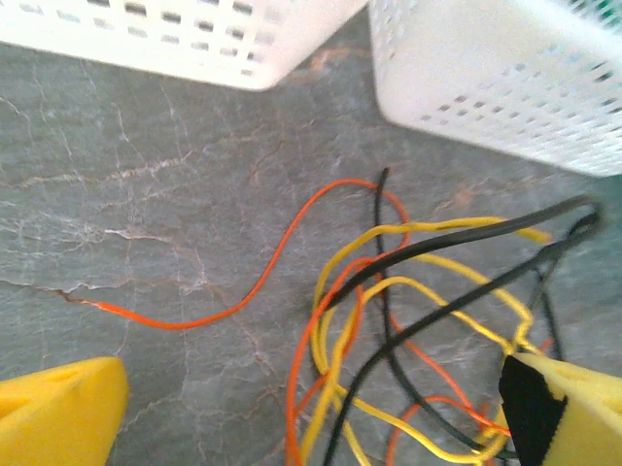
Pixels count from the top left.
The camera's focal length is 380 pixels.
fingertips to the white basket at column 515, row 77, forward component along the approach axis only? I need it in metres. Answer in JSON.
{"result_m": 0.091}

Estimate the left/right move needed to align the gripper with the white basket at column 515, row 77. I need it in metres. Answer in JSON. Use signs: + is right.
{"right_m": 0.079}

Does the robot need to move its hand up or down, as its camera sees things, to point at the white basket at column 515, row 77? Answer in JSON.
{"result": "up"}

